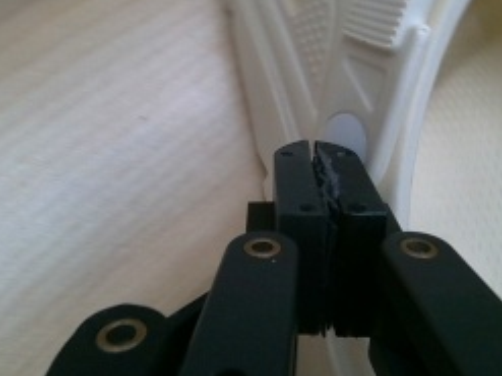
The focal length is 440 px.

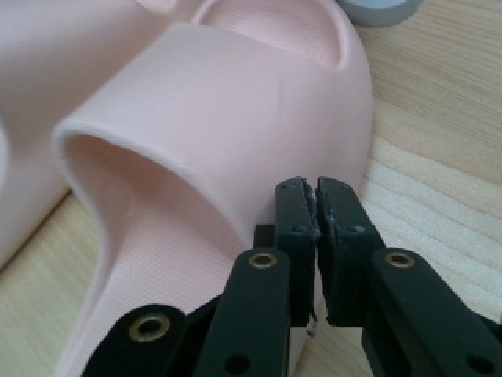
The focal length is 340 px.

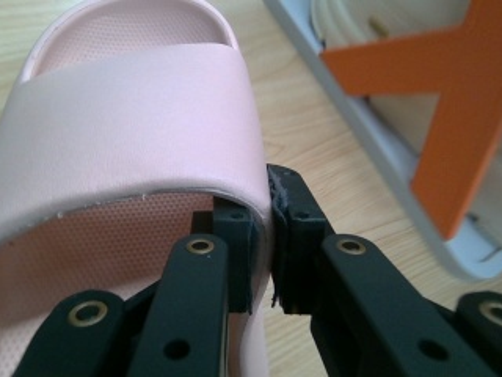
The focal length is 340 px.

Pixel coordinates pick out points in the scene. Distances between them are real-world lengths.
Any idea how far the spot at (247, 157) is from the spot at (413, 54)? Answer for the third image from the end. about 0.068 metres
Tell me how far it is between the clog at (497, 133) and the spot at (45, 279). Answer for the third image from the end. about 0.177 metres
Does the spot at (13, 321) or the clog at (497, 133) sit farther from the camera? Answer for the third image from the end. the clog at (497, 133)
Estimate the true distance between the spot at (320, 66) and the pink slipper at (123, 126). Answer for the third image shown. about 0.188 metres
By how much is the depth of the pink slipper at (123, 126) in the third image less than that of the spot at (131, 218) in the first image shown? 0.054 metres
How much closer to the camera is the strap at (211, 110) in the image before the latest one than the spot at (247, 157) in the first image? 0.050 metres
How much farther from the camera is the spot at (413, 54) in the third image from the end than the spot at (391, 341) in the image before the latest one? 0.030 metres
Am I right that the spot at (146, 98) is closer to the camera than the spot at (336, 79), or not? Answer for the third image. yep
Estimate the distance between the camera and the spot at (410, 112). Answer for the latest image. about 0.208 metres
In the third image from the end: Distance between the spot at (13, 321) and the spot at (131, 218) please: about 0.042 metres
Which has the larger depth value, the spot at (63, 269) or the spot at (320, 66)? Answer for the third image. the spot at (320, 66)
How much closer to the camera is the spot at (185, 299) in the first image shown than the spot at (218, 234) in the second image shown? 0.031 metres
